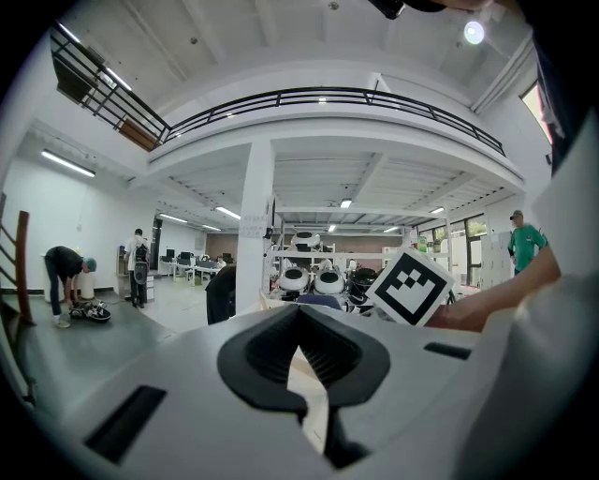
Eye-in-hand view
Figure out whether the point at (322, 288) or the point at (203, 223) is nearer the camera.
the point at (322, 288)

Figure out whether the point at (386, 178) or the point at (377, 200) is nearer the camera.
the point at (386, 178)

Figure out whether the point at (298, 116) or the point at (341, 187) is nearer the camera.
the point at (298, 116)

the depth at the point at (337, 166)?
7.2 ft

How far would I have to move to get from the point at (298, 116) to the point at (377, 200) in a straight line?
10.0 ft

